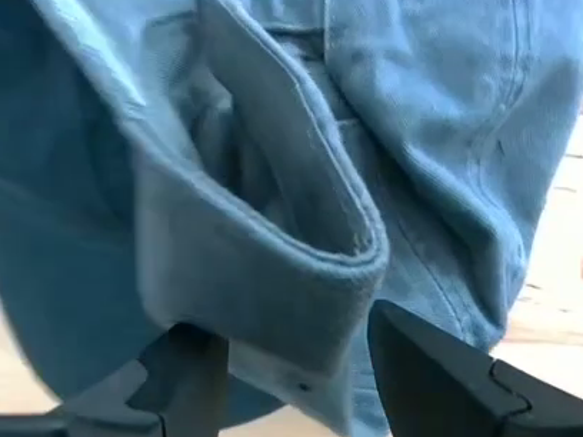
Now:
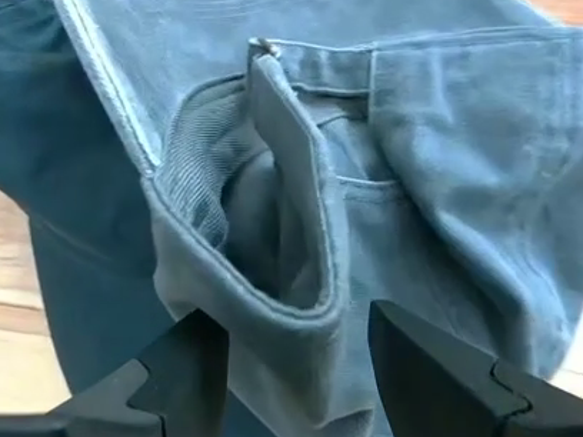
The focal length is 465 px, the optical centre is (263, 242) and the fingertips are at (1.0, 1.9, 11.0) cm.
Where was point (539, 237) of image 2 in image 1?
[494, 171]
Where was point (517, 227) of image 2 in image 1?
[474, 162]
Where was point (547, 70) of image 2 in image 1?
[501, 0]
